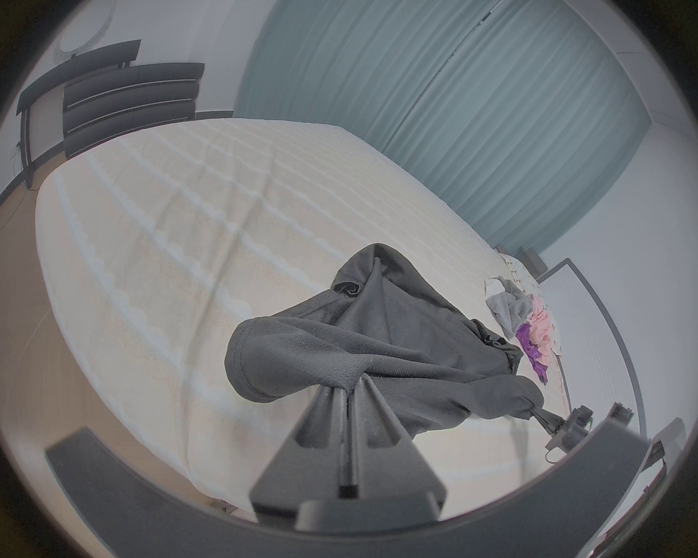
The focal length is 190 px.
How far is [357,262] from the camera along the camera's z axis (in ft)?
0.86

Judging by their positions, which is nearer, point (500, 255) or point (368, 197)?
point (368, 197)

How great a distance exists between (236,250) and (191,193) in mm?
128

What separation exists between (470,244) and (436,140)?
92.2 cm

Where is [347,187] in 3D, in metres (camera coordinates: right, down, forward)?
(-0.001, -0.230, 0.447)

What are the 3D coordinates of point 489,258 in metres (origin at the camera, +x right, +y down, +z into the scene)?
(0.790, -0.117, 0.896)

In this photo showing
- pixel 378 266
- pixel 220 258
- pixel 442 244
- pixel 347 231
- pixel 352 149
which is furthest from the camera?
pixel 352 149

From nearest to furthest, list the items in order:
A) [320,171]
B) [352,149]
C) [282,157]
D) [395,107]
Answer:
[282,157]
[320,171]
[352,149]
[395,107]

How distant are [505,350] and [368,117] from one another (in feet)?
5.42

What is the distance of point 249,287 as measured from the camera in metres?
0.19

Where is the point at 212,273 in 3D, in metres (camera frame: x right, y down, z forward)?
(-0.141, -0.006, 0.172)

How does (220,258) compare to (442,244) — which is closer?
(220,258)

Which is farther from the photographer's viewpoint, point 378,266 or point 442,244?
point 442,244

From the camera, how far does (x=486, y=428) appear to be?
0.21 metres

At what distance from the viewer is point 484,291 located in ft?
1.74

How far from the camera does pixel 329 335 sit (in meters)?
0.16

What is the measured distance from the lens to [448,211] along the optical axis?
3.251ft

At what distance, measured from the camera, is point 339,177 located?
0.47 m

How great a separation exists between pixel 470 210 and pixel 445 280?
4.407 feet

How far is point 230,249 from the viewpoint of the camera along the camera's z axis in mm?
198

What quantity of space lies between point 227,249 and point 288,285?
0.275ft

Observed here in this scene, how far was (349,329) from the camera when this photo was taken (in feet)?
0.62

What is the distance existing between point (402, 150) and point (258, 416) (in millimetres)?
1663
